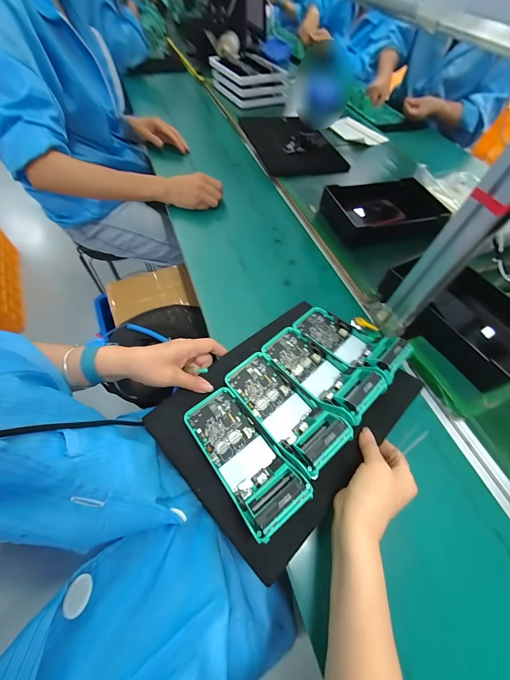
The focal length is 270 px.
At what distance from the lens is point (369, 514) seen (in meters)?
0.29

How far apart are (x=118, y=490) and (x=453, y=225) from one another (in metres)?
0.47

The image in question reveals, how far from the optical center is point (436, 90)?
1025mm

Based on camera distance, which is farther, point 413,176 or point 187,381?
point 413,176

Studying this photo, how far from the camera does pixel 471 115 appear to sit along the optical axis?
100.5 centimetres

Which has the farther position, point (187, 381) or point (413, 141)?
point (413, 141)

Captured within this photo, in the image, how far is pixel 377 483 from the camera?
308 mm

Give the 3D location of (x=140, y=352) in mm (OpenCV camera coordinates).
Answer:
(-156, 17, 365)

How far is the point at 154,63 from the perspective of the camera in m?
1.14

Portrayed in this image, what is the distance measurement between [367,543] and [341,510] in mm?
37

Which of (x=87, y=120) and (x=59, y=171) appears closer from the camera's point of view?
(x=59, y=171)

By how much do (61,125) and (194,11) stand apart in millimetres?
1186

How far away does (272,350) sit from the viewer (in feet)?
1.41

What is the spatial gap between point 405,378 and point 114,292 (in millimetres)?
677

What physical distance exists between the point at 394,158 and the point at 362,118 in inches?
9.77

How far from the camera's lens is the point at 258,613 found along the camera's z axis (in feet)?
1.26

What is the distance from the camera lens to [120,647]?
0.546 ft

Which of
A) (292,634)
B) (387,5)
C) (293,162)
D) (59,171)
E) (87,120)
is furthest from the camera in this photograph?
(293,162)

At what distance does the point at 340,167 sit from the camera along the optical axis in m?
0.80

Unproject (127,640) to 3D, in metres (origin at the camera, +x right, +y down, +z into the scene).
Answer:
(-0.081, 0.191, 0.171)

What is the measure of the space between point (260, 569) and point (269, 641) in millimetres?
193

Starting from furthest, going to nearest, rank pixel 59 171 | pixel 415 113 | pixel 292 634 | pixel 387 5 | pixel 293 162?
pixel 415 113 → pixel 293 162 → pixel 59 171 → pixel 292 634 → pixel 387 5

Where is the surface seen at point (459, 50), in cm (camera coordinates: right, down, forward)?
(69.1, -97.7, 90.8)
